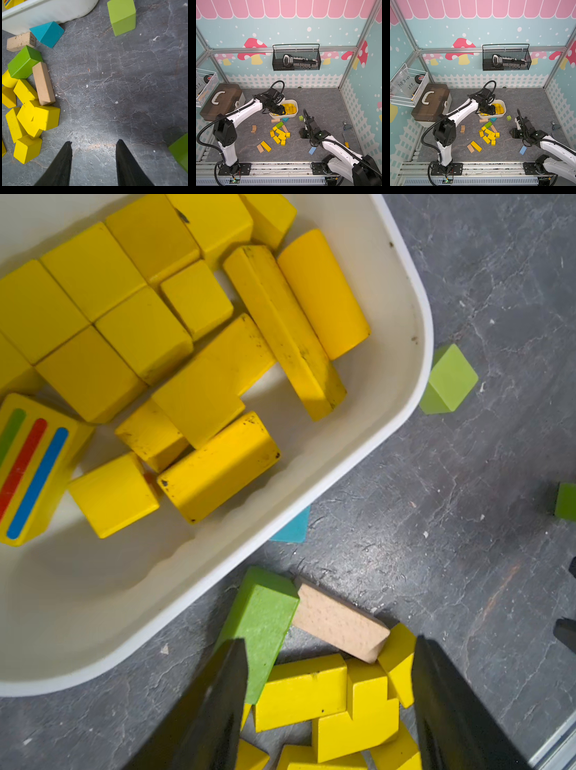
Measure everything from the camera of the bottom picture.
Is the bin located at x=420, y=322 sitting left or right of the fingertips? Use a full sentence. In this image, the bin located at x=420, y=322 sits on the gripper's right.
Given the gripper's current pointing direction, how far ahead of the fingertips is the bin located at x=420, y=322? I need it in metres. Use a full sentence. The bin located at x=420, y=322 lies ahead of the gripper tips, along the gripper axis, by 0.121 metres.
